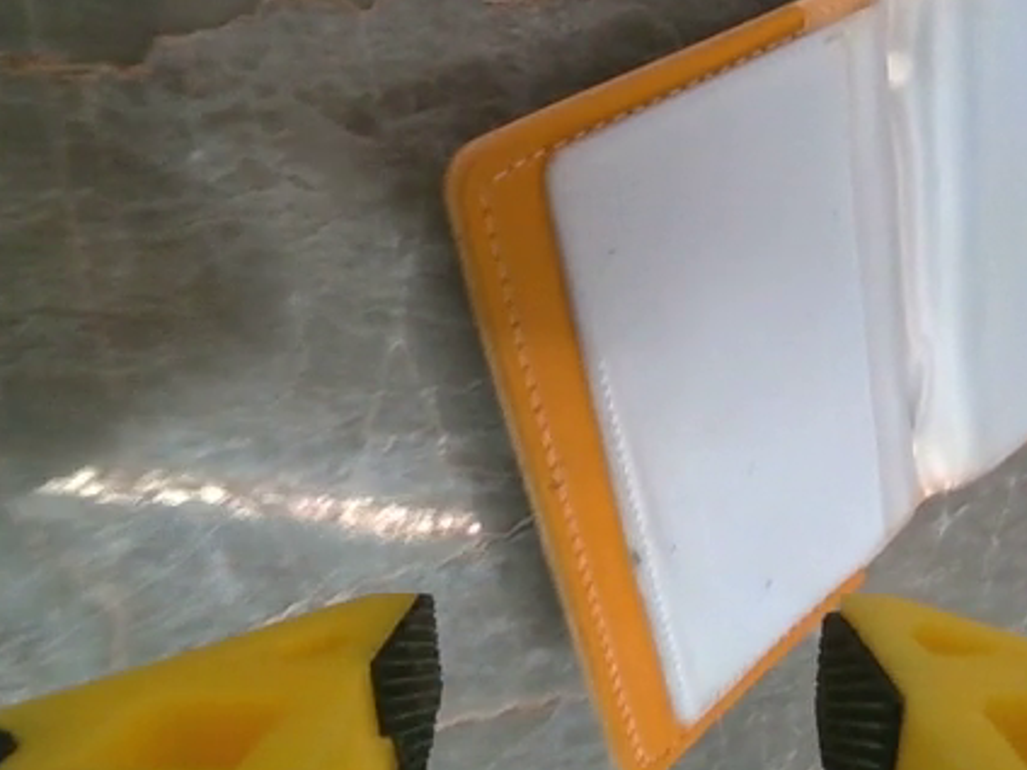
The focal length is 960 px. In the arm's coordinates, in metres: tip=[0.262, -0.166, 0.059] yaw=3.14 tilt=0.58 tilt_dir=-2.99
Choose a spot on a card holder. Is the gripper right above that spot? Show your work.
Card holder: pixel (807, 265)
Where the gripper would land: (442, 435)
Error right in the image ≈ 0.054 m
Error up in the image ≈ 0.017 m
Image right, in the arm's axes = (cos(yaw), sin(yaw)) = (cos(3.14), sin(3.14)) = (-1.000, 0.002)
Image up, in the arm's axes = (-sin(yaw), cos(yaw)) = (-0.002, -1.000)
Move = error right * image right + error up * image up = 0.054 * (-1.000, 0.002) + 0.017 * (-0.002, -1.000) = (-0.054, -0.017) m
Target = tip + move = (0.262, -0.166) + (-0.054, -0.017) = (0.208, -0.183) m
Length of the move = sqrt((-0.054)^2 + (-0.017)^2) = 0.057 m
Lined up (within 0.02 m)? 0.057 >= 0.02, so no
